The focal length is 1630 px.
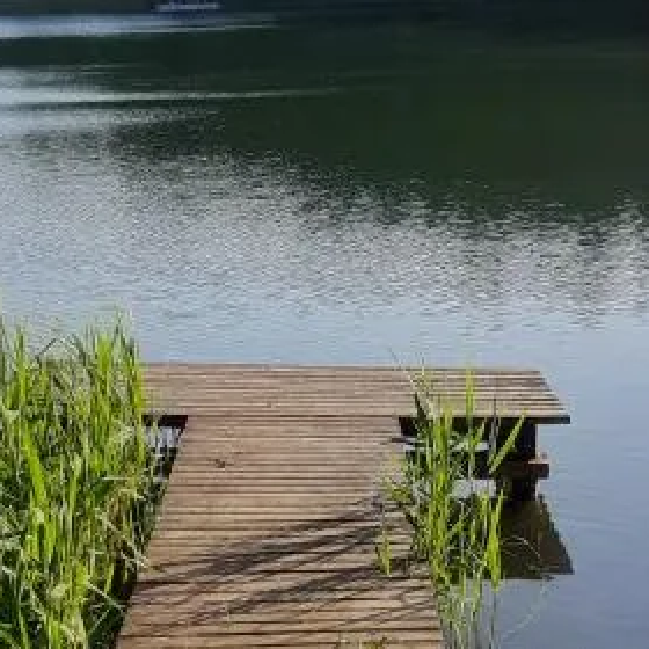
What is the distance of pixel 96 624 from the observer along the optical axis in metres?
5.46

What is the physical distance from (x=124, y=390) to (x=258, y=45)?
37.2 metres

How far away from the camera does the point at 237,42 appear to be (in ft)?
146

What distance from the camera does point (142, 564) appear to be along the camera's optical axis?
588cm

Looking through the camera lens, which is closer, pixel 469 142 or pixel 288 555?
pixel 288 555

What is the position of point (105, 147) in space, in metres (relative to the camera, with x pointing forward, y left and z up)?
(22.45, 3.01, 2.44)

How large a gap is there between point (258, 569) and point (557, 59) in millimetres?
29965

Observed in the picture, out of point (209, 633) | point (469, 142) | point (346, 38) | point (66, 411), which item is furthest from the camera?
point (346, 38)

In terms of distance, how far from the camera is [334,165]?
65.7 ft

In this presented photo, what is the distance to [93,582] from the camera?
5.71m

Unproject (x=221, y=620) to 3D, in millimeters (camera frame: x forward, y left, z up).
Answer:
(5339, 335, -962)

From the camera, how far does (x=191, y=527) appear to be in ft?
20.8

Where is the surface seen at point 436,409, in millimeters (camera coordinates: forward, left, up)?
(7485, -518, -389)

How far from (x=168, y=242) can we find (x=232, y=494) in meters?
8.79

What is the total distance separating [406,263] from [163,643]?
29.4 feet

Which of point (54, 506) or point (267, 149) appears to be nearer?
point (54, 506)

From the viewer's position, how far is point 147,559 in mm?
5958

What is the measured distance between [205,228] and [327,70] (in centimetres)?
1804

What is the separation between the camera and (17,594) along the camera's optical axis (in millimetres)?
4820

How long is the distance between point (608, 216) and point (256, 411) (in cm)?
851

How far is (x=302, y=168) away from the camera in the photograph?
19968mm

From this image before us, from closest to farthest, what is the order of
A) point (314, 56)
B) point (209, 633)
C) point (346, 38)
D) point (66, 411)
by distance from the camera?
point (209, 633)
point (66, 411)
point (314, 56)
point (346, 38)
